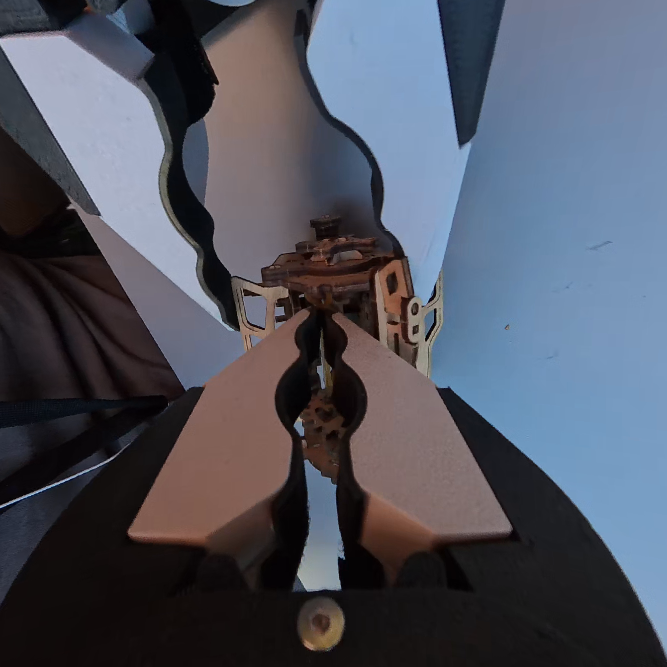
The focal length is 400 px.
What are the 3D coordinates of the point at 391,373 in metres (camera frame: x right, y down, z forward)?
(0.014, 0.011, 0.100)

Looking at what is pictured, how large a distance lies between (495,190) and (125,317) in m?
0.269

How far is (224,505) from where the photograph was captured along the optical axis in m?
0.068

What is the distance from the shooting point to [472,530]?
0.064 meters

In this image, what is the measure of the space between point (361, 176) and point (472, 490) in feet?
0.474

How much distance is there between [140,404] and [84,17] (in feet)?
0.781

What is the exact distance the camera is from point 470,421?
86mm

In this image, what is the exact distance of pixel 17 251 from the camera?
425 mm

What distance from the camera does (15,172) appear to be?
0.363 m

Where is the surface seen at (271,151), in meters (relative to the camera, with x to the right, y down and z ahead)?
(-0.028, -0.081, 0.184)

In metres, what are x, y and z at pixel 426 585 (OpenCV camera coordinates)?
(0.013, 0.036, 0.056)

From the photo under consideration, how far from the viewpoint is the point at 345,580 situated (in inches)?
10.47

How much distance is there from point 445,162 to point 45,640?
110 millimetres

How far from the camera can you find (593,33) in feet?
0.457

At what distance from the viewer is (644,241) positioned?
0.159m

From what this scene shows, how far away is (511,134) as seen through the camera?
157mm
